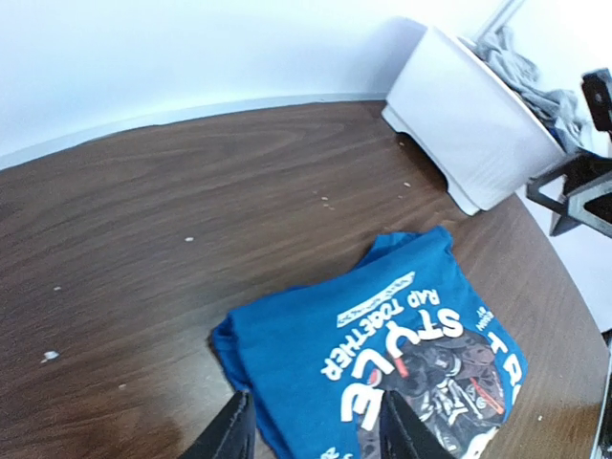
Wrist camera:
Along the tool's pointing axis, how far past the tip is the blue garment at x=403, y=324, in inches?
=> 5.6 in more.
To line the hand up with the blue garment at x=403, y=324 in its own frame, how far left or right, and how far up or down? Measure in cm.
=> Shift 7.2 cm right and 8.5 cm down.
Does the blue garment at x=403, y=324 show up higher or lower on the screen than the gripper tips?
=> The blue garment at x=403, y=324 is higher in the image.
